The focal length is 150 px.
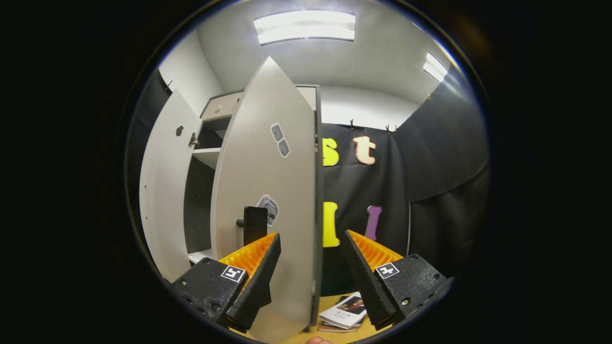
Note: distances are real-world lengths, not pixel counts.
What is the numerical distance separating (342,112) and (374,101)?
544mm

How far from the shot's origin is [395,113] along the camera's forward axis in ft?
3.641

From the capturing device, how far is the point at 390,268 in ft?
0.210

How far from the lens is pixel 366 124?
994 mm

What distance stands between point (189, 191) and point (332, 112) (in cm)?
121.2

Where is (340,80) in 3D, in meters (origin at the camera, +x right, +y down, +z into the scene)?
(0.405, -1.406, 1.222)

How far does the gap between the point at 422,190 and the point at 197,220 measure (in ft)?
4.157

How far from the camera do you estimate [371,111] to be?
1111mm

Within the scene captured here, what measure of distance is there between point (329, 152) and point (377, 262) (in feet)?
2.800

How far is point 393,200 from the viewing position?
84.1 cm

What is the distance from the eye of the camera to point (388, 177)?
2.886 ft

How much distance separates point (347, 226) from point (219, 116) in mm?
906

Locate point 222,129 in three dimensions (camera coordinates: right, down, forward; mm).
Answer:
(-378, -274, 518)

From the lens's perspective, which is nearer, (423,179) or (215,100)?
(215,100)

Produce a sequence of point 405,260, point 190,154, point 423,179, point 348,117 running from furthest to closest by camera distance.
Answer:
1. point 348,117
2. point 423,179
3. point 190,154
4. point 405,260

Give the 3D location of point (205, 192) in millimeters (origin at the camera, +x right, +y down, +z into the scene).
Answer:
(-456, 48, 533)

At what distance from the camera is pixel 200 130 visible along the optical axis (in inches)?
16.63

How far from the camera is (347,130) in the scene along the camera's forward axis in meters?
0.940

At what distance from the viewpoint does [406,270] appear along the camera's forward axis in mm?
55

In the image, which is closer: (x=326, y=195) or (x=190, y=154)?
(x=190, y=154)

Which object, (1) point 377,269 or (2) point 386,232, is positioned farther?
(2) point 386,232

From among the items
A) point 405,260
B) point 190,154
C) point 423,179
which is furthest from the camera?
point 423,179

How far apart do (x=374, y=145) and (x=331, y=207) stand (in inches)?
23.19
